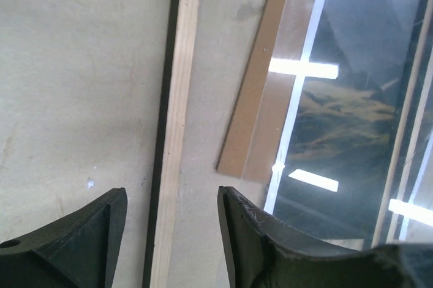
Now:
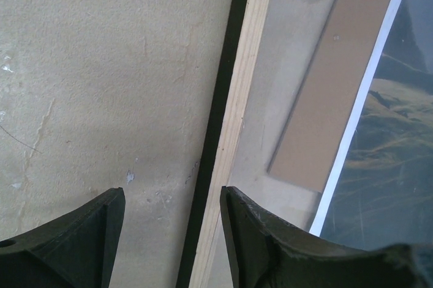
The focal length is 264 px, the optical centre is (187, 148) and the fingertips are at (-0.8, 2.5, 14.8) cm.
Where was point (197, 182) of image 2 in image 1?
[153, 183]
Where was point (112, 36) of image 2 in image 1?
[63, 64]
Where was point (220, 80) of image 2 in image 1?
[164, 93]
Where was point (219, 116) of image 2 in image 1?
[163, 125]
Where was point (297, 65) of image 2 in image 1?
[233, 75]
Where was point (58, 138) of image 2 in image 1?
[21, 155]
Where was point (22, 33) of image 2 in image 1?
out of view
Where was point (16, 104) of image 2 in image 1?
out of view
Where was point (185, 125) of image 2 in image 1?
[136, 134]
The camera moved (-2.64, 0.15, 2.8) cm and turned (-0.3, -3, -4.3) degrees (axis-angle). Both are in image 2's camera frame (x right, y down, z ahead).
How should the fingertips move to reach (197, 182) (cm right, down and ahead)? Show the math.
In image 1: (153, 183)
Lens distortion: small
With the camera's turn undone = (153, 183) rotated by (0.3, 3, 4.3) degrees = (165, 179)
Parallax in x = 165 - 197 = -32 px
Pixels from centre = 165 - 187 = -22 px
Depth = (focal length * move right - pixels from centre * move ahead) / parallax = (264 * (-2.64) - (-22) * 2.8) / (-32) = (-696.96 - (-61.6)) / (-32) = -635.36 / (-32) = 19.9 cm
Right of the camera = (x - centre x) * depth / focal length = (197 - 187) * 19.9 / 264 = 0.8 cm
Down from the camera = (y - centre y) * depth / focal length = (182 - 148) * 19.9 / 264 = 2.6 cm
From the fingertips = (right, down, depth) - fingertips = (0.8, 2.6, 19.9) - (-0.8, 2.5, 14.8) = (1.6, 0.1, 5.1) cm
Would closing now pinch that exact spot? no
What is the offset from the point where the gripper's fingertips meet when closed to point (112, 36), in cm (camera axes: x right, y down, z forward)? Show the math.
In image 1: (63, 64)
Lens distortion: small
With the camera's turn undone = (63, 64) rotated by (0.3, 3, 4.3) degrees = (86, 56)
Parallax in x = 86 - 112 = -26 px
Pixels from centre = 86 - 187 = -101 px
Depth = (focal length * move right - pixels from centre * move ahead) / parallax = (264 * (-2.64) - (-101) * 2.8) / (-26) = (-696.96 - (-282.8)) / (-26) = -414.16 / (-26) = 15.9 cm
Right of the camera = (x - centre x) * depth / focal length = (112 - 187) * 15.9 / 264 = -4.5 cm
Down from the camera = (y - centre y) * depth / focal length = (36 - 148) * 15.9 / 264 = -6.7 cm
From the fingertips = (right, down, depth) - fingertips = (-4.5, -6.7, 15.9) - (-0.8, 2.5, 14.8) = (-3.7, -9.2, 1.1) cm
Would closing now pinch that exact spot? no
